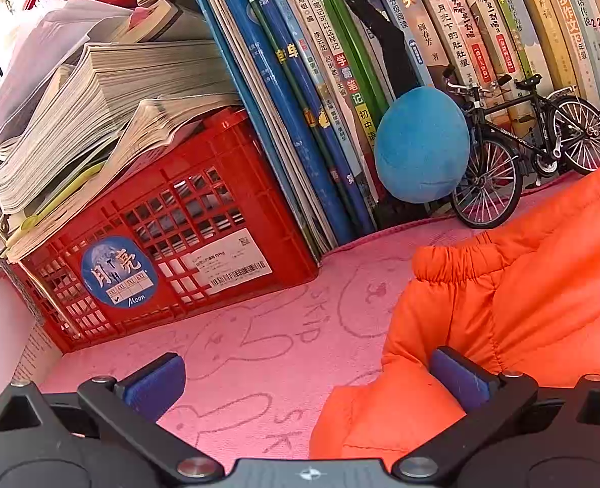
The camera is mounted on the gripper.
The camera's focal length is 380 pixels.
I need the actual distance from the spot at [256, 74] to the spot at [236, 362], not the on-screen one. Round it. ~8 in
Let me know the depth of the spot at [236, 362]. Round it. ~9 in
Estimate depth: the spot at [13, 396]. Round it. ~3 in
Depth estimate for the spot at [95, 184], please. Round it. ~8 in
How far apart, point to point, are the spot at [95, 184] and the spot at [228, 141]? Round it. ~4 in
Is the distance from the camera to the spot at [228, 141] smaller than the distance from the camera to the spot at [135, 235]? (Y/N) Y
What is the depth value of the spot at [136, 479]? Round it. ~2 in
